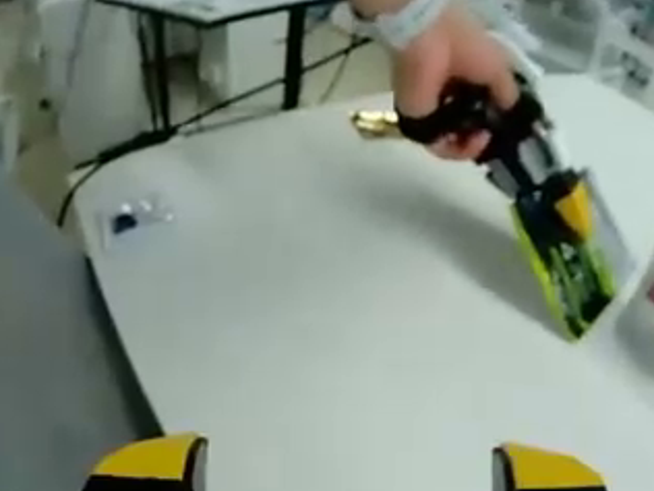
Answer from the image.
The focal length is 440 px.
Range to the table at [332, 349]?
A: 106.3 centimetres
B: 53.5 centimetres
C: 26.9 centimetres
C: 26.9 centimetres

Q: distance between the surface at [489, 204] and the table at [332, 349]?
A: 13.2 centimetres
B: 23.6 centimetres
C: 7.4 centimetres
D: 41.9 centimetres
B: 23.6 centimetres

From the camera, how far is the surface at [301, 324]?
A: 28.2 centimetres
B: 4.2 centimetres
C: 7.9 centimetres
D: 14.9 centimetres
A: 28.2 centimetres

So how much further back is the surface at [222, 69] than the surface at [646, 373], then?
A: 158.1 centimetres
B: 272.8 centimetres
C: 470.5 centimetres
A: 158.1 centimetres

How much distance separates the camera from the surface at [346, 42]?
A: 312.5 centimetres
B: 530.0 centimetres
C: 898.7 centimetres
A: 312.5 centimetres

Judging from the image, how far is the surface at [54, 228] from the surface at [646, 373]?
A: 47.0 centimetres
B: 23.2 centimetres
A: 47.0 centimetres

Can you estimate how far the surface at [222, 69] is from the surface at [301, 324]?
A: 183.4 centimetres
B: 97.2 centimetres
A: 183.4 centimetres

